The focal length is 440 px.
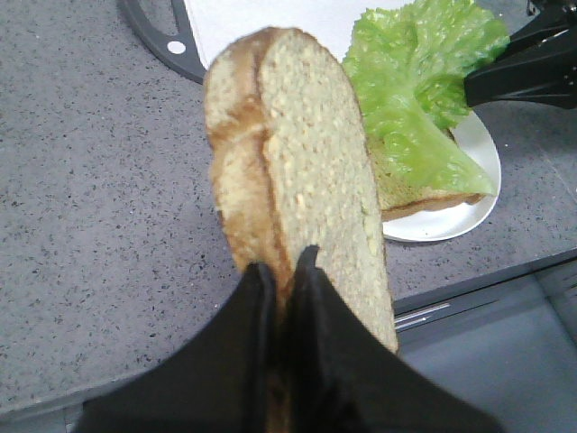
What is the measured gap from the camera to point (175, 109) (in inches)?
14.23

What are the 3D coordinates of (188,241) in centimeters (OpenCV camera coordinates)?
(-7.0, 3.1, 30.7)

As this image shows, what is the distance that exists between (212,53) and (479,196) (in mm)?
258

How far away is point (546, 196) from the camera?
0.402 meters

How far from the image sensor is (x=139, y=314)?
27.6cm

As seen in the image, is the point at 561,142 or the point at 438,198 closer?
the point at 438,198

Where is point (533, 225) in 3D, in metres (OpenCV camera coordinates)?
(0.209, 0.024, 0.381)

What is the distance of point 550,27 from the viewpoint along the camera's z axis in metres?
0.291

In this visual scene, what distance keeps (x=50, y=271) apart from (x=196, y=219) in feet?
0.316

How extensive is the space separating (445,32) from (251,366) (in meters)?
0.300

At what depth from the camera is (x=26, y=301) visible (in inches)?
10.48

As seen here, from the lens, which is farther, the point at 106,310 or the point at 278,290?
the point at 106,310

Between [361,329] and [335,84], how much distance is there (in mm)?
94

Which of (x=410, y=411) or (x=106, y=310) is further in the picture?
(x=106, y=310)

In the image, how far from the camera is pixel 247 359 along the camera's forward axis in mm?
73

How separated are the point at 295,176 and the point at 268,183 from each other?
0.044 ft

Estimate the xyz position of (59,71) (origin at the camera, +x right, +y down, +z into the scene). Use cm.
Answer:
(-18.3, -9.9, 35.5)

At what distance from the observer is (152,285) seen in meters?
0.287

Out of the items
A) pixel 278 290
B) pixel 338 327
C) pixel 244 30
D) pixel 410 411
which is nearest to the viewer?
pixel 410 411

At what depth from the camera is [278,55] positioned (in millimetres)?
125

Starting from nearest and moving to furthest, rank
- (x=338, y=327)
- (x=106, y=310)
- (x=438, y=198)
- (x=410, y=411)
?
(x=410, y=411) < (x=338, y=327) < (x=106, y=310) < (x=438, y=198)

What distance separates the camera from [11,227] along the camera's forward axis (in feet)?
0.938
